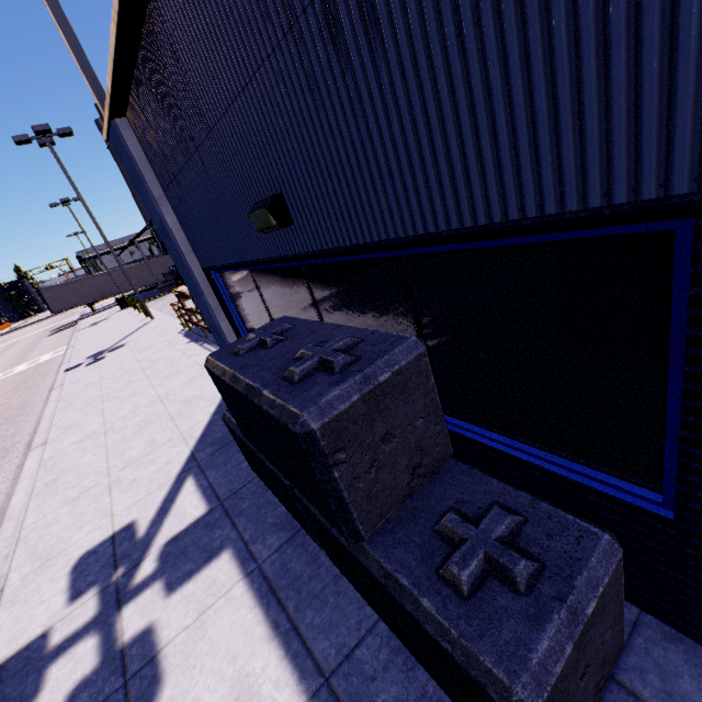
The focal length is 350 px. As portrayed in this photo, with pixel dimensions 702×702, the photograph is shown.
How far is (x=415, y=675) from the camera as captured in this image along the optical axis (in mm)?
2312

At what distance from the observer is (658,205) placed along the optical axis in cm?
123

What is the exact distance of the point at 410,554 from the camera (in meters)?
2.01

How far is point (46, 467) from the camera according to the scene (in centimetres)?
705

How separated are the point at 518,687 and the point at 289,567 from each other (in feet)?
7.88

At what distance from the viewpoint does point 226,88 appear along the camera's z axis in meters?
2.92

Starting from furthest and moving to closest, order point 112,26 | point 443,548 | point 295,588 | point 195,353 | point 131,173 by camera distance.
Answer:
point 195,353, point 131,173, point 112,26, point 295,588, point 443,548

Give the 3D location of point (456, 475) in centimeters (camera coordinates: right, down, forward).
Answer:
(72, 85, 239)

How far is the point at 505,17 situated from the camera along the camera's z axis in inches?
51.2

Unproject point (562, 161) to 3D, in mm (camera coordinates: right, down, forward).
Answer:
(834, -747, 1386)

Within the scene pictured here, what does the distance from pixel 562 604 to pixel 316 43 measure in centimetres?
315

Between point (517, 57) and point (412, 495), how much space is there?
2337 mm

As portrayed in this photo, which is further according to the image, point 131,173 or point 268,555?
point 131,173

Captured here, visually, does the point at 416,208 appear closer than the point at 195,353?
Yes

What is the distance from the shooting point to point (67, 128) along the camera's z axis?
17.0m

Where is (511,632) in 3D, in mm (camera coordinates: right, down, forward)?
(709, 1241, 1548)

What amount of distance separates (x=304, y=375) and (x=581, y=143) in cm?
170

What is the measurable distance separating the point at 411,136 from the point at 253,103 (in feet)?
5.32

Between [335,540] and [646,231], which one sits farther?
[335,540]

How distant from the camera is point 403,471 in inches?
86.7

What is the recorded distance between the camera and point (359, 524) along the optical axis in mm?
2047

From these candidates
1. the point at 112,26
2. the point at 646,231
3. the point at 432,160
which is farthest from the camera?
the point at 112,26

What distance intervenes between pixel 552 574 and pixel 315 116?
2.94 metres
